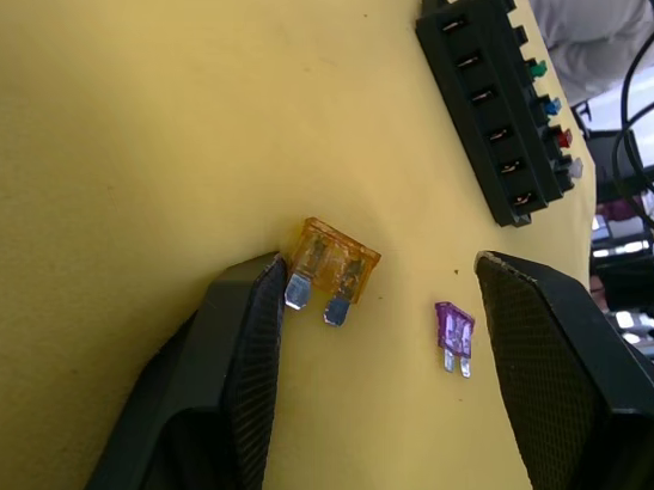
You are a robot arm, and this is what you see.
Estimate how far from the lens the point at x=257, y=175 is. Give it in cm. 9.9cm
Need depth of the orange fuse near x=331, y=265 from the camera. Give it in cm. 10.2cm
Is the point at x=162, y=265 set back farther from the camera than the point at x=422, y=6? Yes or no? no
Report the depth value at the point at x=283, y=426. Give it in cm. 8.7cm
